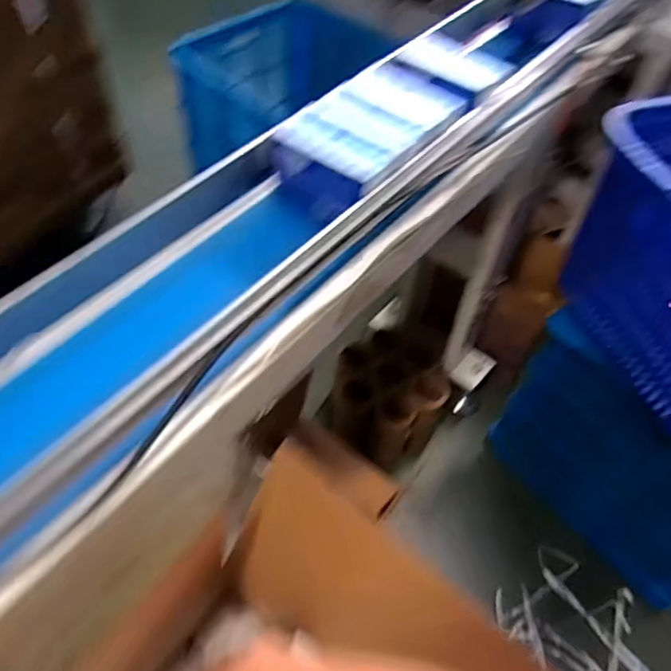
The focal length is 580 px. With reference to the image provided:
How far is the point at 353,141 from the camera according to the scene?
0.67 meters

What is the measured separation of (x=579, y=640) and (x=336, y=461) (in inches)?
27.33

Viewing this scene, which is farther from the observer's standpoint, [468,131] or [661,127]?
[661,127]

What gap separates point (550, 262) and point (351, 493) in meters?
0.79

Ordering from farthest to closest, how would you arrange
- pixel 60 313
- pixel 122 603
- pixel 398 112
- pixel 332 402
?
pixel 332 402 → pixel 122 603 → pixel 398 112 → pixel 60 313

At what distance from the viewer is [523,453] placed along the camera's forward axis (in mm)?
1460

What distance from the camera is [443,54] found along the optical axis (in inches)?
31.78

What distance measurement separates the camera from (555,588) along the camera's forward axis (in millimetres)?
1344

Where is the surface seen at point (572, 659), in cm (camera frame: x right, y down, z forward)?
(51.5, 70.3, 126.6)

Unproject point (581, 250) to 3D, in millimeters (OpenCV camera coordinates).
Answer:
(472, -163, 1120)

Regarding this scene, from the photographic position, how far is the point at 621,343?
1097 millimetres

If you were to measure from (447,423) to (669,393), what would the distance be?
0.71 meters

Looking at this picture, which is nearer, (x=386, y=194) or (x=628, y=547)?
(x=386, y=194)

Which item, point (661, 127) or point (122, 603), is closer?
point (122, 603)

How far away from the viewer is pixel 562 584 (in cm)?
133.8

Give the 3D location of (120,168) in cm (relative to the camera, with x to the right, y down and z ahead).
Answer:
(-69.9, -54.3, 189.9)

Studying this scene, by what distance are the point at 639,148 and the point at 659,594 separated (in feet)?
3.28

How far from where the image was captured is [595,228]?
3.495ft

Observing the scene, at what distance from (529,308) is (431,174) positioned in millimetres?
870

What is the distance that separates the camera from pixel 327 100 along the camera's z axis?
72.8cm

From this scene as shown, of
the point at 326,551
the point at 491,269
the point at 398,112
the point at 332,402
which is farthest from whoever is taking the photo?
the point at 332,402

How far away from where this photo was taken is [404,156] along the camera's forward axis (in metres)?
0.67

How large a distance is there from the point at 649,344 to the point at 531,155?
39.1 centimetres
